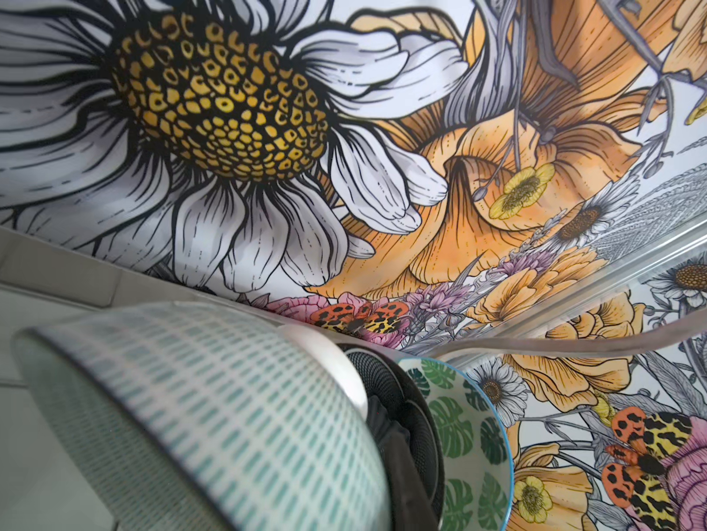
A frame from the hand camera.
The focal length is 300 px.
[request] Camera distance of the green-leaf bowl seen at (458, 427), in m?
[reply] about 0.218 m
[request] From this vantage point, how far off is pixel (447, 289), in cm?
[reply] about 39.4 cm
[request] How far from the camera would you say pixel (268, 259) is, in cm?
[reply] about 26.1 cm
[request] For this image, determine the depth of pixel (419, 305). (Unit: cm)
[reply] about 40.8 cm
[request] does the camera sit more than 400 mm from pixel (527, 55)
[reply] no
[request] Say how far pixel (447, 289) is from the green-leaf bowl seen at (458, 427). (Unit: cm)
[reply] about 20.1 cm
